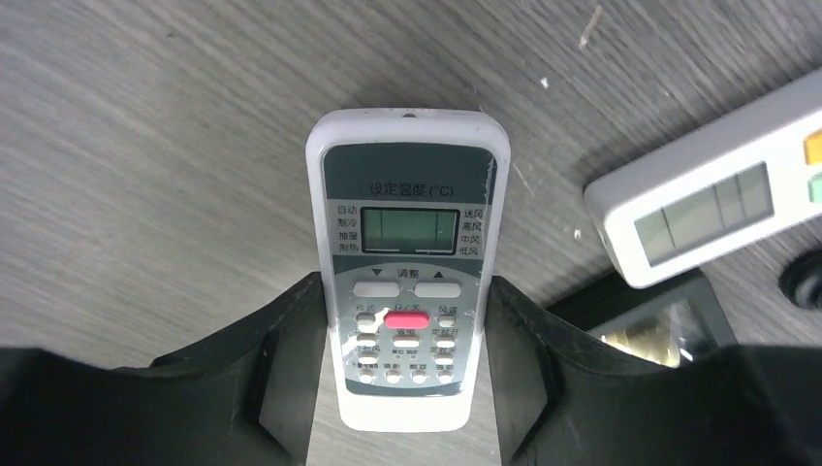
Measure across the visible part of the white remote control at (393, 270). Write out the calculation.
Actual size ≈ 5.0 cm
Endpoints: (321, 270), (491, 270)
Size in the image = 491 - 321 = 170 px
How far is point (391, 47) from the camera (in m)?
0.116
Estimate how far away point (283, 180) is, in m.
0.137
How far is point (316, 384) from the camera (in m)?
0.128
